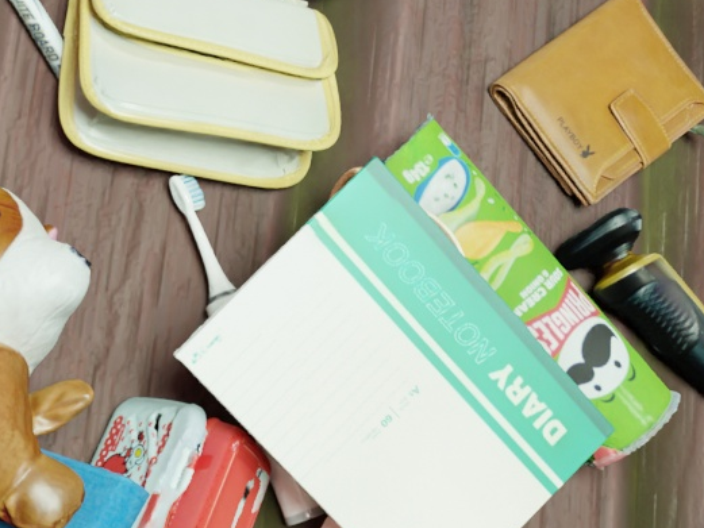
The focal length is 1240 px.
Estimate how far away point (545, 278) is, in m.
0.73
